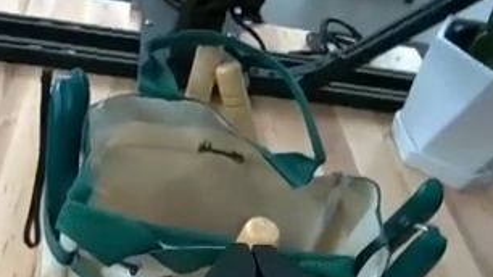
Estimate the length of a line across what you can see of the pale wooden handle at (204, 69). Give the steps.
Actual size ≈ 3.6 cm
Endpoints: (196, 99), (211, 46)
Size in the image = √((211 − 196)² + (99 − 46)²) = 55 px
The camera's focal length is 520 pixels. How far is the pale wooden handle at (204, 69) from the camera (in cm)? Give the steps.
Depth = focal length × actual size ÷ size in the image = 520 × 3.6 ÷ 55 = 34.0 cm
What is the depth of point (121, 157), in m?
0.33
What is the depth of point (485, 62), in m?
0.52
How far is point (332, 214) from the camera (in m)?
0.34
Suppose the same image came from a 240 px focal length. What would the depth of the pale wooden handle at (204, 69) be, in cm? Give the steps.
Depth = focal length × actual size ÷ size in the image = 240 × 3.6 ÷ 55 = 15.7 cm
